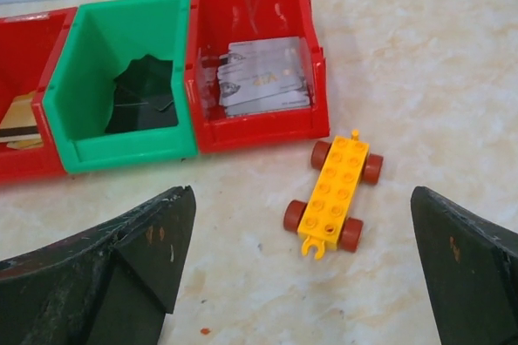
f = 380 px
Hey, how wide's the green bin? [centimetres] 12.0
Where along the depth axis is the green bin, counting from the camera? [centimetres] 41.5
